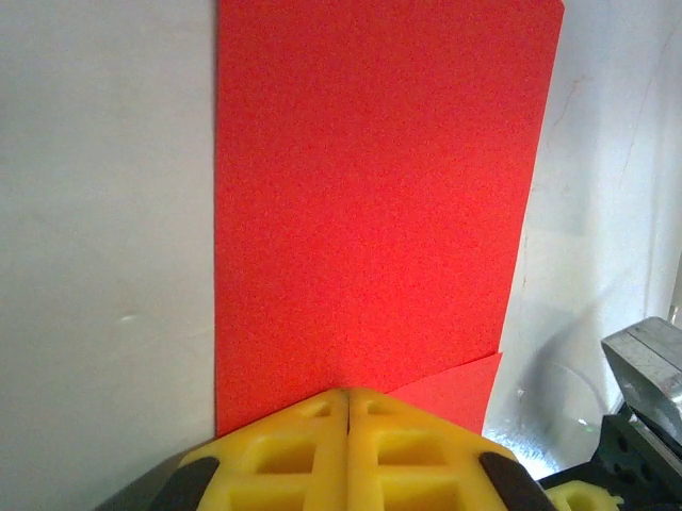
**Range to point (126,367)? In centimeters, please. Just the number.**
6.0

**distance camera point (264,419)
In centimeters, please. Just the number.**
7.6

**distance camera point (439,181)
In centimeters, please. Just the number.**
10.5

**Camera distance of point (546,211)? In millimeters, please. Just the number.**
161

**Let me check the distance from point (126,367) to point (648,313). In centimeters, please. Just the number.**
45.4

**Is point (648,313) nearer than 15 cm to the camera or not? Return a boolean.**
false

